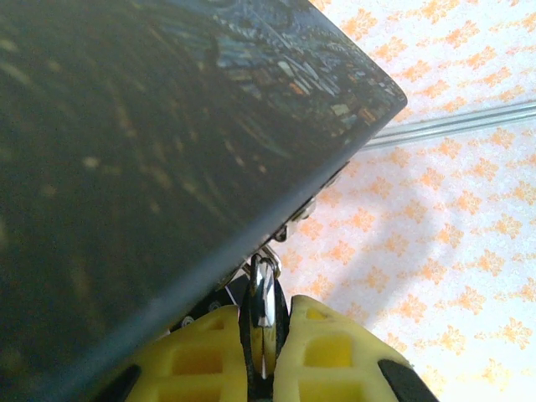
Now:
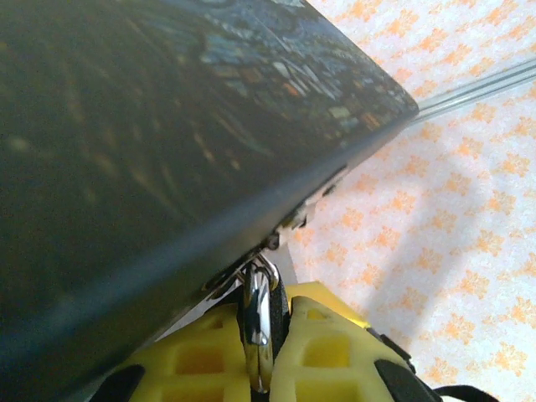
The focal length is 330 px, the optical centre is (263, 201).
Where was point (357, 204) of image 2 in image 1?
[318, 215]
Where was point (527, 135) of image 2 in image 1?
[483, 176]
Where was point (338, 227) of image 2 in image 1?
[297, 234]
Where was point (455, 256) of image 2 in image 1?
[400, 279]
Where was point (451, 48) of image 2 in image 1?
[432, 81]
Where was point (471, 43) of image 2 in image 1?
[449, 80]
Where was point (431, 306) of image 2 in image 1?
[371, 324]
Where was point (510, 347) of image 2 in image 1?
[434, 370]
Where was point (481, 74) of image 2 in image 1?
[454, 111]
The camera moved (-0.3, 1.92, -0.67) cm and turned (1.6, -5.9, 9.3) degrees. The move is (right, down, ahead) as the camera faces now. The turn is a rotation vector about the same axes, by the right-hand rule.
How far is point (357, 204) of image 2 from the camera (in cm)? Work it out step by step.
In image 1: (318, 215)
Lens distortion: small
Without the rotation = (318, 215) rotated by (-1.6, 5.9, -9.3) degrees = (356, 213)
Parallax in y = 213 − 204 = 9 px, too small to triangulate
Estimated depth ≈ 79.6 cm
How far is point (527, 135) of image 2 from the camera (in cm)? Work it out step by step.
In image 1: (483, 176)
Lens distortion: small
Without the rotation = (483, 176) rotated by (-1.6, 5.9, -9.3) degrees = (528, 143)
Parallax in y = 143 − 135 = 8 px, too small to triangulate
Estimated depth ≈ 72.3 cm
